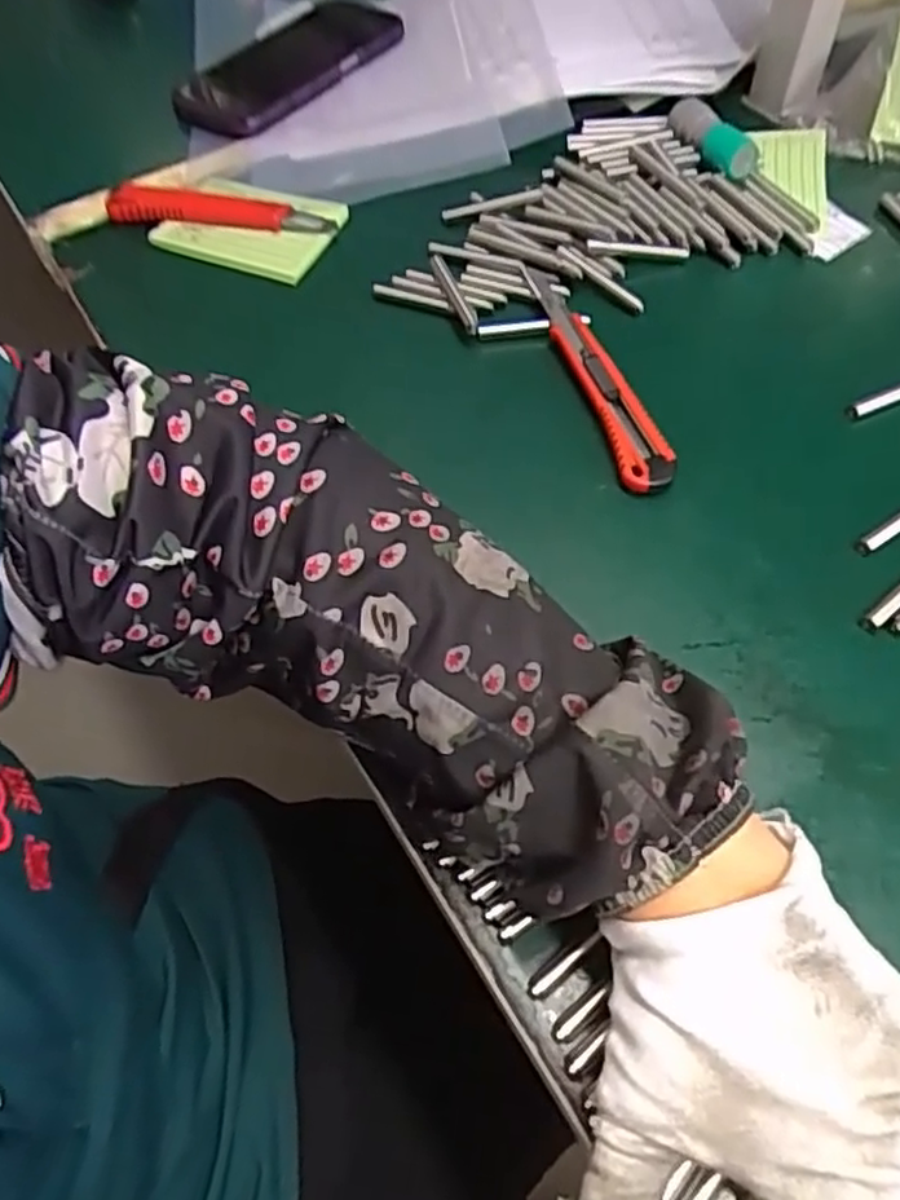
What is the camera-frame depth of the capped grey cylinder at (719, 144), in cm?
50.1
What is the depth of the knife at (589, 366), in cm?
41.7
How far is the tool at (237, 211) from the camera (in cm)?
49.2
